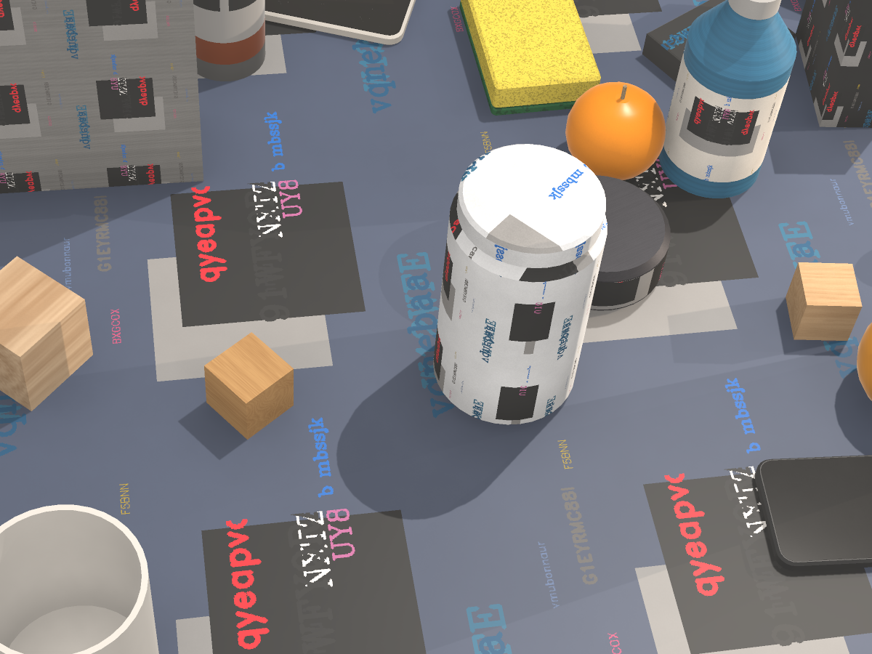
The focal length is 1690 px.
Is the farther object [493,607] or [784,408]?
[784,408]

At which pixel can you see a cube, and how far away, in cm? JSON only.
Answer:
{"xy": [38, 333], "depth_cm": 90.7}

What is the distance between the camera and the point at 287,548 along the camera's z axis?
893 millimetres

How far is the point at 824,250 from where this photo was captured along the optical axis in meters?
1.05

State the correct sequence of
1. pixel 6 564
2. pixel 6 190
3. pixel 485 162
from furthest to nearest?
pixel 6 190, pixel 485 162, pixel 6 564

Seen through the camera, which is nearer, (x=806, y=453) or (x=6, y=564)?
(x=6, y=564)

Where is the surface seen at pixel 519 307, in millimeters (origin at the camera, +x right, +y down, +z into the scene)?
(43, -10, 863)

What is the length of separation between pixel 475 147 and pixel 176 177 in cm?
19.2

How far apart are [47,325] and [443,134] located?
0.31 meters

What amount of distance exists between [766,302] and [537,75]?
21.2cm

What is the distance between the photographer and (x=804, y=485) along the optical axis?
931mm

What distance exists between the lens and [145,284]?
99.8 centimetres

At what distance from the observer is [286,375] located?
922 millimetres

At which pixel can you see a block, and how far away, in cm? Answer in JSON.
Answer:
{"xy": [823, 301], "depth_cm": 98.2}

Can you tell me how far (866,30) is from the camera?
1052 mm

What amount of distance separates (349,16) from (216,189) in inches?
6.89

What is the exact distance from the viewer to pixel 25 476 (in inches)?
35.83

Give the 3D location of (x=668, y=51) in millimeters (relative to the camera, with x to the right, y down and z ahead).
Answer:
(155, -184, 1126)

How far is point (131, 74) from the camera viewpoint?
972 millimetres
